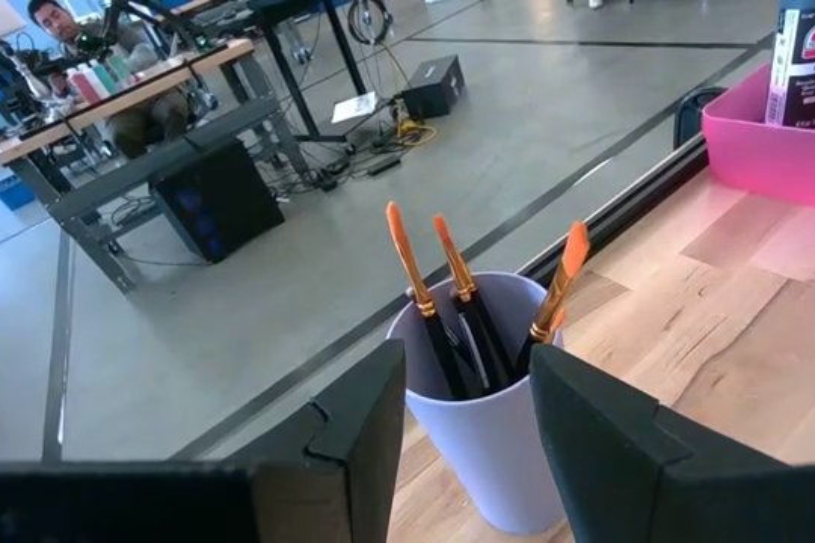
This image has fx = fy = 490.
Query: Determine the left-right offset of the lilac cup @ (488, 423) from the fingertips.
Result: 0.6 inches to the right
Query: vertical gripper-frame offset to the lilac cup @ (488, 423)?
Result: 2.5 inches down
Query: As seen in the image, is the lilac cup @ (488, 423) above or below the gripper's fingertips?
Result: below
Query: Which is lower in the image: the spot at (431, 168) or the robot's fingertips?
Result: the robot's fingertips
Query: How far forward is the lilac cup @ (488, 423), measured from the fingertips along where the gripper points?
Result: 2.5 inches
